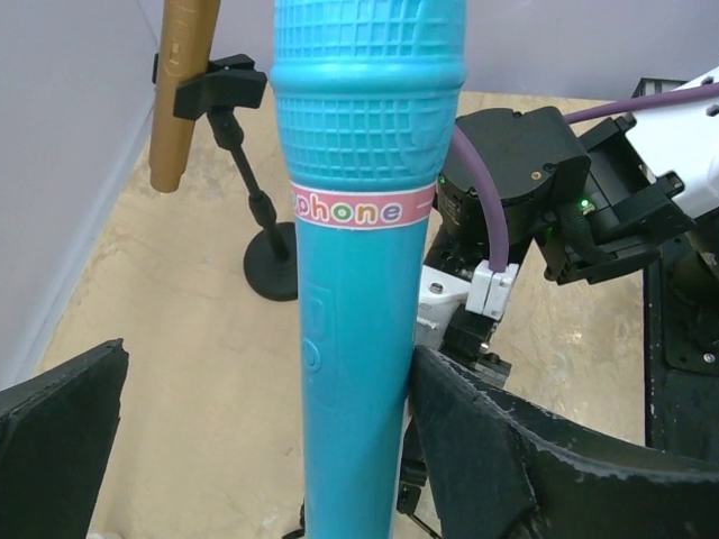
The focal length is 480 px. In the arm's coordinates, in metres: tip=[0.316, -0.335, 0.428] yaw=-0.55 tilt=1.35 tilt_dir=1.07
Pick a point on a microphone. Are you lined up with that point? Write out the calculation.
Microphone: at (367, 73)
Going straight down, the gripper lands at: (369, 482)
Offset right in the image: about 0.039 m
Offset up in the image: about 0.031 m
Image right, in the arm's axes = (cos(yaw), sin(yaw)) = (cos(-0.55), sin(-0.55)) = (0.853, -0.523)
Image up, in the arm's axes = (-sin(yaw), cos(yaw)) = (0.523, 0.853)
Move = offset right * image right + offset up * image up = 0.039 * (0.853, -0.523) + 0.031 * (0.523, 0.853) = (0.049, 0.006) m
New position = tip + move = (0.316, -0.335) + (0.049, 0.006) = (0.365, -0.329) m
Distance to move = sqrt(0.049^2 + 0.006^2) = 0.049 m
Lined up (within 0.02 m)? 0.049 >= 0.02, so no
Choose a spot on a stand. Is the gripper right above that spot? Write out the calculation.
Stand: at (228, 89)
Going straight down, the gripper lands at: (369, 482)
Offset right in the image: about -0.063 m
Offset up in the image: about 0.249 m
Image right, in the arm's axes = (cos(yaw), sin(yaw)) = (cos(-0.55), sin(-0.55)) = (0.853, -0.523)
Image up, in the arm's axes = (-sin(yaw), cos(yaw)) = (0.523, 0.853)
Move = offset right * image right + offset up * image up = -0.063 * (0.853, -0.523) + 0.249 * (0.523, 0.853) = (0.076, 0.245) m
New position = tip + move = (0.316, -0.335) + (0.076, 0.245) = (0.392, -0.090) m
Distance to move = sqrt(0.076^2 + 0.245^2) = 0.257 m
Lined up (within 0.02 m)? 0.257 >= 0.02, so no
